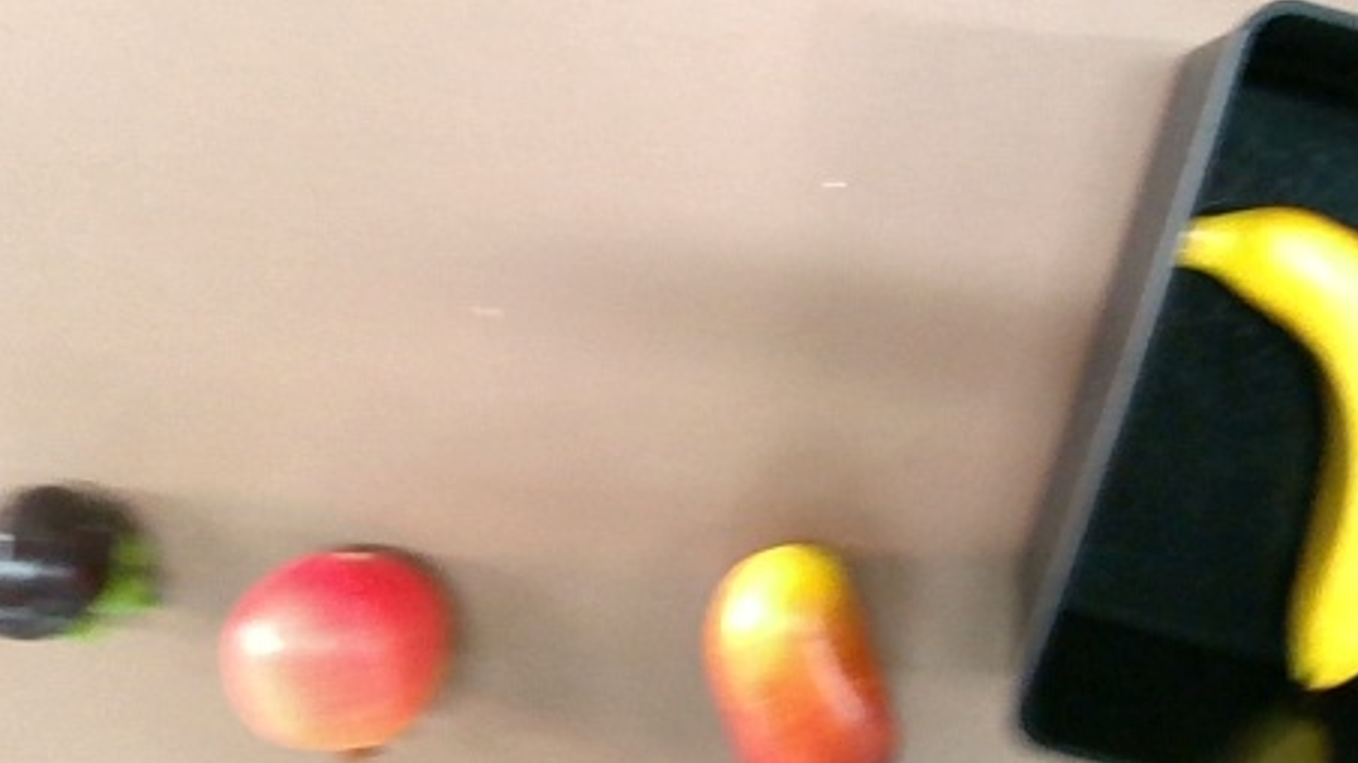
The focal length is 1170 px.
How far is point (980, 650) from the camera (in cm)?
48.3
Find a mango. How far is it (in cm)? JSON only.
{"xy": [797, 683], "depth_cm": 43.7}
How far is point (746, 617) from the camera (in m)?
0.442
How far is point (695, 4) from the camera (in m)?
0.422
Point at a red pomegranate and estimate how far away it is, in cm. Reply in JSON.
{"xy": [337, 647], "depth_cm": 44.0}
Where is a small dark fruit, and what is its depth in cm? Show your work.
Position in the image: (52, 557)
Opposite edges: (37, 486), (58, 635)
Apparent size = √((58 - 37)² + (635 - 486)²) = 150 px
Real size ≈ 6.1 cm
Distance from the camera = focal length × real size / apparent size = 1170 × 6.1 / 150 = 47.6 cm
